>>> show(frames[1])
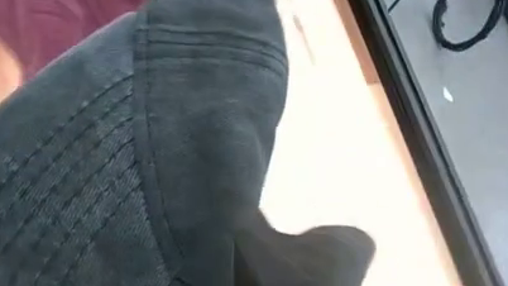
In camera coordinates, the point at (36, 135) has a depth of 9.9 cm.
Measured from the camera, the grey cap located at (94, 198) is 10.2 cm away.
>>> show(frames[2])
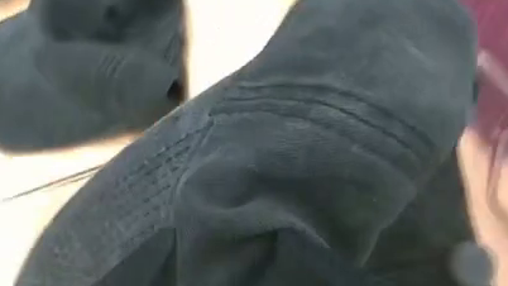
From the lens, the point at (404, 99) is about 13.3 cm away.
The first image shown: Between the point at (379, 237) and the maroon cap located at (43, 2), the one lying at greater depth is the point at (379, 237).
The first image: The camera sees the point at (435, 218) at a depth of 39.8 cm.
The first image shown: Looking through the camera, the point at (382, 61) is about 40.3 cm away.
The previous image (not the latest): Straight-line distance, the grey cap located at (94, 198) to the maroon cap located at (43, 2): 18.2 cm.
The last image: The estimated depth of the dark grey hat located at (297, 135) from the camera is 12.3 cm.
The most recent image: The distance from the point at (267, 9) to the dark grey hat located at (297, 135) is 21.9 cm.
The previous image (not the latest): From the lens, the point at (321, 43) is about 38.7 cm away.
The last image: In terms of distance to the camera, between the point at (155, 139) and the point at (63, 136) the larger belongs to the point at (63, 136).
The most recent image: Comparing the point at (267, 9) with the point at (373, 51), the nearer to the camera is the point at (373, 51).
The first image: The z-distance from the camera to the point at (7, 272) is 8.8 cm.
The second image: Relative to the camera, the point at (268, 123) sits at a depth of 12.6 cm.
